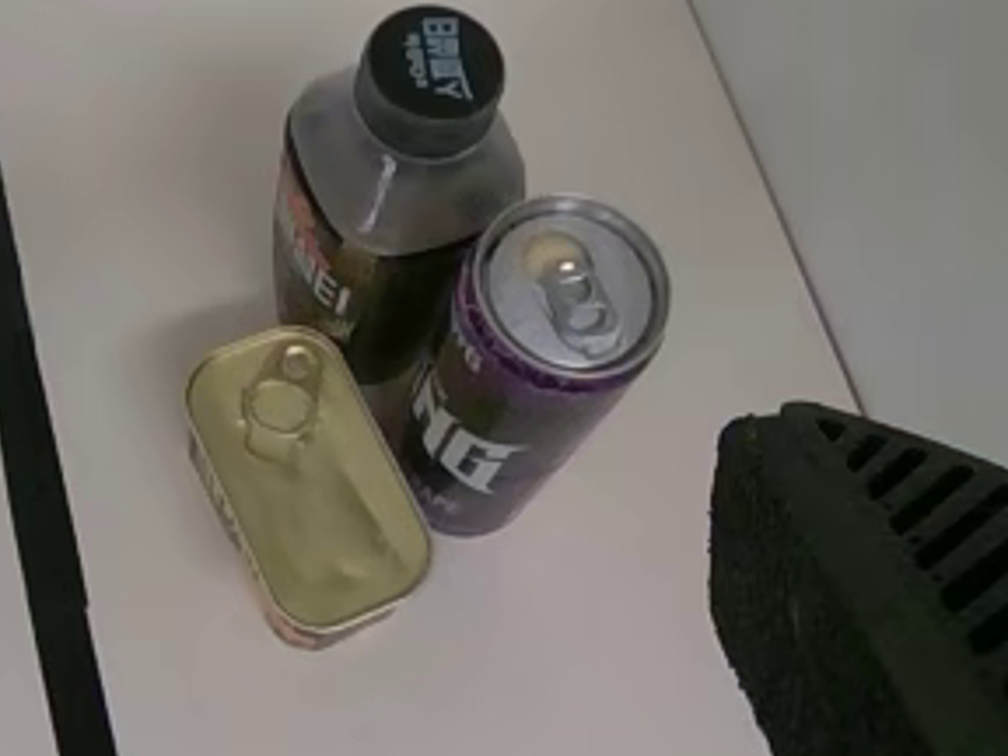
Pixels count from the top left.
Input: So how far is the bottle located at <362, 222> from the tin located at <323, 519>?
[1] 20.4cm
[2] 82.5cm
[3] 10.2cm
[4] 41.0cm
Output: 3
Input: Let me know the length of the tin located at <323, 519>.
[1] 18.6cm
[2] 10.2cm
Output: 2
Input: What's the depth to the tin located at <323, 519>?
[1] 44.5cm
[2] 21.8cm
Output: 1
